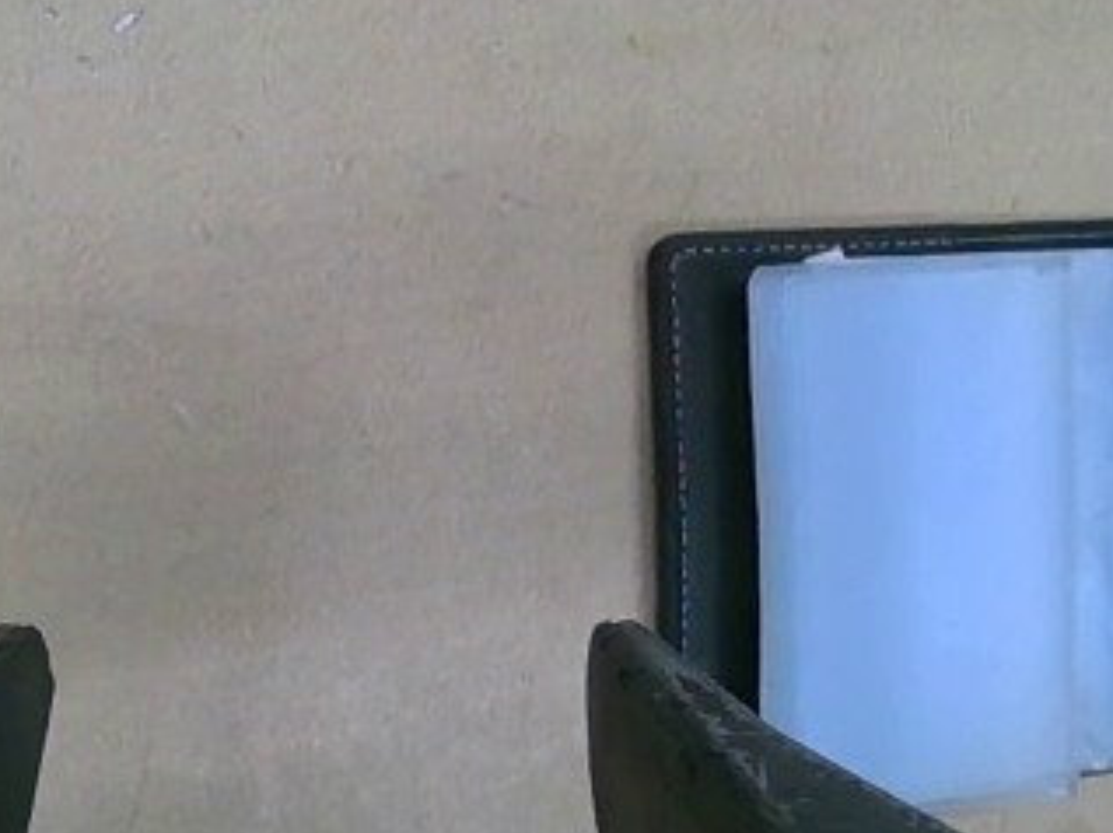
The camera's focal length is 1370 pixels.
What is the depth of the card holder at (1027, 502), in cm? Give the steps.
Physical size ≈ 9.8 cm
Edge pixels: (1063, 225), (1082, 767)
Apparent size = √((1082 − 1063)² + (767 − 225)²) = 542 px
Distance from the camera = focal length × physical size ÷ apparent size = 1370 × 9.8 ÷ 542 = 24.8 cm
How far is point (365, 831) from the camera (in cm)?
21.9
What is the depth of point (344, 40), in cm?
20.7
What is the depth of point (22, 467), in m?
0.200
